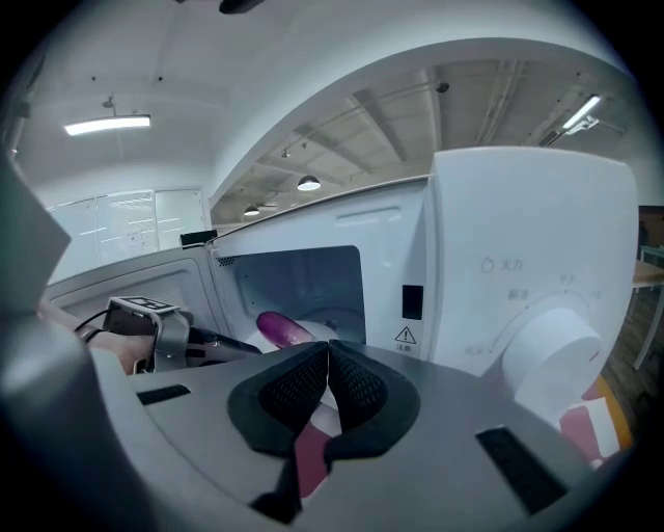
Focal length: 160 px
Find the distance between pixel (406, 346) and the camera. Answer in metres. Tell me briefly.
Pixel (406, 346) sits about 0.093m away.
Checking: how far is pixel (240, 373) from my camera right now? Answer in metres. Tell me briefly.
That's 0.061m.
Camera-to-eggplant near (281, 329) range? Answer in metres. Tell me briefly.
The eggplant near (281, 329) sits about 0.239m away.
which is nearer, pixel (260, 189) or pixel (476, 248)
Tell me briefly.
That would be pixel (476, 248).
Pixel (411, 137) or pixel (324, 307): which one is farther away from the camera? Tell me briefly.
I'd go with pixel (411, 137).
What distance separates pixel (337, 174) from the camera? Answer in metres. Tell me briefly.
That's 5.145m.
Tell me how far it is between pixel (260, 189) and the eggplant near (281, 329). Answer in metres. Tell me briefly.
That's roughly 6.039m.
